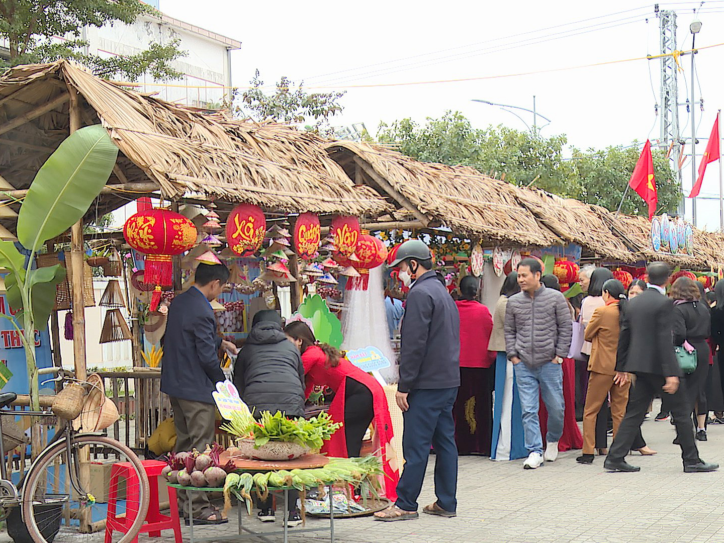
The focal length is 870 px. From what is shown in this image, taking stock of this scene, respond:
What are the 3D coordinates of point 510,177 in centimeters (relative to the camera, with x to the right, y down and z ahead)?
(399, -252, 2339)

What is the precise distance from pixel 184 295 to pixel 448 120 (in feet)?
58.1

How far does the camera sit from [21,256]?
6095mm

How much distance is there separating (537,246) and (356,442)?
20.0ft

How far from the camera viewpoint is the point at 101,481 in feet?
21.7

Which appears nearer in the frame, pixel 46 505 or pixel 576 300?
pixel 46 505

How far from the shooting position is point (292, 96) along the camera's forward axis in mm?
23565

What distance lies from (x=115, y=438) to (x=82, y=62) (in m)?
10.6

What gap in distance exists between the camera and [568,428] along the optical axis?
398 inches

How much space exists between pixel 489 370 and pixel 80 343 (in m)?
4.87

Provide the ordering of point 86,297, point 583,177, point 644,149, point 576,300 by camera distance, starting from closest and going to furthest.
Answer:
point 86,297
point 576,300
point 644,149
point 583,177

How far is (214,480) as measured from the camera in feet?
17.1

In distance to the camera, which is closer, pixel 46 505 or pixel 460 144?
pixel 46 505

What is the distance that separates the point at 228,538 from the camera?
6116 millimetres

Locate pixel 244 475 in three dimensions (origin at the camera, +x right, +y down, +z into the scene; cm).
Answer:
(-70, 122, 524)

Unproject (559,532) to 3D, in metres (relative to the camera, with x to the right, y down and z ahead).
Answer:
(1.41, 1.86, 6.19)

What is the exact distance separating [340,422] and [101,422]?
1.85 meters

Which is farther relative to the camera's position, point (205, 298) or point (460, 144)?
point (460, 144)

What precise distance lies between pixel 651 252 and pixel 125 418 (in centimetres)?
1162

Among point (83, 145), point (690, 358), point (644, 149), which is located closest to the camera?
point (83, 145)

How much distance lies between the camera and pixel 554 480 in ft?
27.1

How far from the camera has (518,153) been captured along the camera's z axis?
80.1 ft

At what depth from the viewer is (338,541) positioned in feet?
19.8
